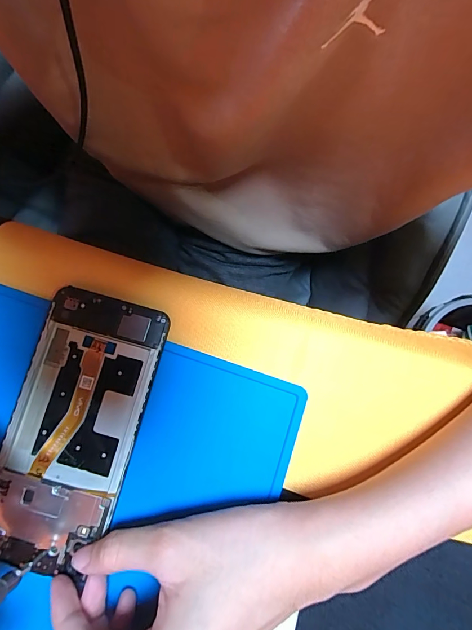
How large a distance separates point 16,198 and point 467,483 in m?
0.604

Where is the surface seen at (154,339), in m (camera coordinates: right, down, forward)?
(-0.049, 0.014, 0.210)

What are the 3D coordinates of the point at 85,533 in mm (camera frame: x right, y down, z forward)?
(-82, 118, 200)

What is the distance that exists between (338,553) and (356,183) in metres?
0.266

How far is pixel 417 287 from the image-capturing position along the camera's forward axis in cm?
42.9

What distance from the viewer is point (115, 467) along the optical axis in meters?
0.206

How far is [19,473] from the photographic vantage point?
0.666 feet

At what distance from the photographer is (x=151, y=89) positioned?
0.878 ft

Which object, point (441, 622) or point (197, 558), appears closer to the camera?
point (197, 558)

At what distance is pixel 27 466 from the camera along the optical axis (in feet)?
0.671

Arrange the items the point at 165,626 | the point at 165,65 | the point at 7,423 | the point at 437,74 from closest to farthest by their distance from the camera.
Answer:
1. the point at 165,626
2. the point at 437,74
3. the point at 7,423
4. the point at 165,65

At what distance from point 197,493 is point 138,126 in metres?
0.297

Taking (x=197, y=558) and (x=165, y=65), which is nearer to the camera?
(x=197, y=558)

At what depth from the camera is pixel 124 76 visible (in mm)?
261

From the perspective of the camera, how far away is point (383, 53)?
0.596ft

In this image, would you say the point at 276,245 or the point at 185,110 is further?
the point at 276,245

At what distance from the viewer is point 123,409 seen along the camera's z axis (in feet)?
0.687

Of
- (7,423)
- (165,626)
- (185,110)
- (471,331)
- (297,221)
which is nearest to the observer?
(165,626)

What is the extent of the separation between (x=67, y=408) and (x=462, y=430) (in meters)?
0.219

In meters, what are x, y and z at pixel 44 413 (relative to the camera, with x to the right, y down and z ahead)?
(-0.111, 0.056, 0.208)

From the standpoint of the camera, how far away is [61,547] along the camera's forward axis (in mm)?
199

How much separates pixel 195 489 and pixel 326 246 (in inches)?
11.37

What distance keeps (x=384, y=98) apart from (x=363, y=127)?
0.030 m
